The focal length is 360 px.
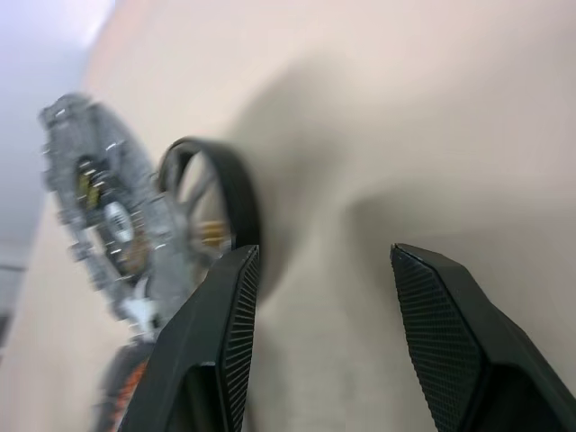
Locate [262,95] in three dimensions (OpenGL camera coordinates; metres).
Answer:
(-0.010, 0.057, -0.168)

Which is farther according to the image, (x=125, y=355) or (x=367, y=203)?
(x=125, y=355)

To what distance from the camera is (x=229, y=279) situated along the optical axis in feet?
0.26

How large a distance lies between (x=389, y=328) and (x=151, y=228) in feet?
0.26

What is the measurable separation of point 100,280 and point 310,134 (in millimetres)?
118

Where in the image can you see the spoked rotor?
[211, 202]

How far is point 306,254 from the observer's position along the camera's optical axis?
0.426ft

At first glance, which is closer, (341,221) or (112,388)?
(341,221)

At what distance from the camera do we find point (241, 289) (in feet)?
0.25

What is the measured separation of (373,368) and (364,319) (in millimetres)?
14

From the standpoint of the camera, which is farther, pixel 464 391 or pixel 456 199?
pixel 456 199

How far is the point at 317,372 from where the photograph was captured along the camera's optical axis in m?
0.11

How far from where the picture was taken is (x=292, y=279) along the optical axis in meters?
0.13

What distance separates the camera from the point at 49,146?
14.3cm

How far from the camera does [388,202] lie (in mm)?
109

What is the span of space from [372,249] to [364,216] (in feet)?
0.04

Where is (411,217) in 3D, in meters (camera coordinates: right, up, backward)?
(0.036, 0.000, -0.101)

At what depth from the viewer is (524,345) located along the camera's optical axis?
61 mm
